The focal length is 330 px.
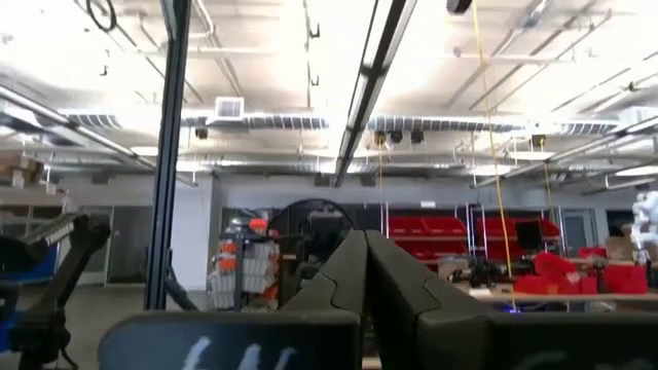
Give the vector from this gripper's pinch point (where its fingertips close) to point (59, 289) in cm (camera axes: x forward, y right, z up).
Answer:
(61.8, -61.2, -21.1)

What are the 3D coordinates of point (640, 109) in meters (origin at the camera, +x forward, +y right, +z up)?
(3.535, 3.340, 0.824)

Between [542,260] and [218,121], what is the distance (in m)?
3.390

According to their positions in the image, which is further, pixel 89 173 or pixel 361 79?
pixel 89 173

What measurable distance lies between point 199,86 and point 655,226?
4259 mm

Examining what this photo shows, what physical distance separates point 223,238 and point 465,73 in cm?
278.6

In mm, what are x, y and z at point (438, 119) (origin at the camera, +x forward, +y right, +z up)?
(3733, 1225, 747)

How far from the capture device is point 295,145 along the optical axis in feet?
14.747

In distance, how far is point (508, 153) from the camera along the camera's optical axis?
4237 mm

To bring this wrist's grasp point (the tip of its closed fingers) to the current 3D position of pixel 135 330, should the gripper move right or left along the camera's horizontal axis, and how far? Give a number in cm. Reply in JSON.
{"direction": "left", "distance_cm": 3.1}

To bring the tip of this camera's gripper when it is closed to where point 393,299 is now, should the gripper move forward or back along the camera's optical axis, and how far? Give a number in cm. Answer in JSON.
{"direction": "back", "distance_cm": 3.7}

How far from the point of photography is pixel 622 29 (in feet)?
8.850

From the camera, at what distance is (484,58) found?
303.4 cm

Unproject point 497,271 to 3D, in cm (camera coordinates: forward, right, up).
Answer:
(240.1, 121.9, -62.7)

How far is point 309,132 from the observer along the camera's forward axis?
4.249 meters

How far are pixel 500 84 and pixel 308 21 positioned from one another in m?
2.109

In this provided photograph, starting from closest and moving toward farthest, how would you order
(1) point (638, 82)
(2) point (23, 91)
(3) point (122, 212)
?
(1) point (638, 82)
(2) point (23, 91)
(3) point (122, 212)

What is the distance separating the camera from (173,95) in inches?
30.17

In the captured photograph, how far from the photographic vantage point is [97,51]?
121.62 inches

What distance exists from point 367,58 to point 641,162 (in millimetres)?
4372

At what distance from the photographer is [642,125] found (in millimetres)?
3480

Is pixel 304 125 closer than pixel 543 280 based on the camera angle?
No

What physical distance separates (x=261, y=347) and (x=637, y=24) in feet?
12.598

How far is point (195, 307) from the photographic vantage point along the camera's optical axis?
2.253ft

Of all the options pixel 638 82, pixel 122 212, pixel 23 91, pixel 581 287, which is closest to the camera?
pixel 581 287

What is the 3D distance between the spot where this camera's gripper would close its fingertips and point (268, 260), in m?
2.656

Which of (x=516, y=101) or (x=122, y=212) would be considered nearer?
(x=516, y=101)
